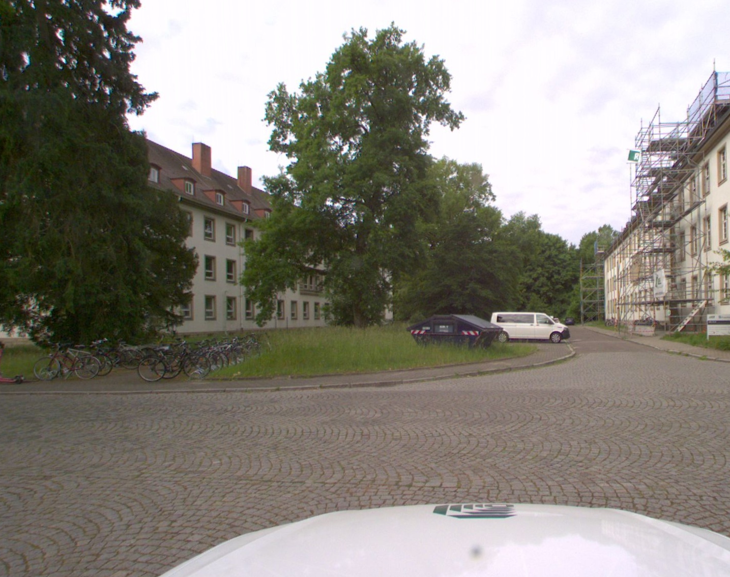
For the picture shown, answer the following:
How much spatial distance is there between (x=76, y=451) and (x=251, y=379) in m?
7.85

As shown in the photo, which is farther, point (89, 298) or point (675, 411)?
point (89, 298)

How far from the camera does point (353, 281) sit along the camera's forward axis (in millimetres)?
34776

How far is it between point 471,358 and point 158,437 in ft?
37.1

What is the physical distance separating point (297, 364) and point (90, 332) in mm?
11301

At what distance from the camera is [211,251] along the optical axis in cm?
4838

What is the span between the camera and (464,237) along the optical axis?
47.8 meters

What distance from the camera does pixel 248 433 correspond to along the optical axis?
7.14 metres

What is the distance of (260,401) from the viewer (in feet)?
33.2

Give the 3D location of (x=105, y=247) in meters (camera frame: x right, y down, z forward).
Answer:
(-10.12, -1.57, 22.80)

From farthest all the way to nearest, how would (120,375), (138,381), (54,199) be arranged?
(54,199) > (120,375) > (138,381)

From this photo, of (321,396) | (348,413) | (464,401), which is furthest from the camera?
(321,396)

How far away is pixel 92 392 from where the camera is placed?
1422 cm

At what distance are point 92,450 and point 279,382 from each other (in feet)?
23.2

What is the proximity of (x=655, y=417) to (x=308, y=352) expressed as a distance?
454 inches

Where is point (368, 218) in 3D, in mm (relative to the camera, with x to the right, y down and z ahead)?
(542, -4409, 32618)

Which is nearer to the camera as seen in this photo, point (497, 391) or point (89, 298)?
point (497, 391)

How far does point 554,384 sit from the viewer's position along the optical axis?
10.5 metres

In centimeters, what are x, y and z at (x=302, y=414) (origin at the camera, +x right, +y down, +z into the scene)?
(-94, 207, 845)

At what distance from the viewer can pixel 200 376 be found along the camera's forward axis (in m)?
15.3

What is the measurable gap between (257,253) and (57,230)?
1436 centimetres

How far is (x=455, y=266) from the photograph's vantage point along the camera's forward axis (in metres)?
49.4

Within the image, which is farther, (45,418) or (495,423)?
(45,418)
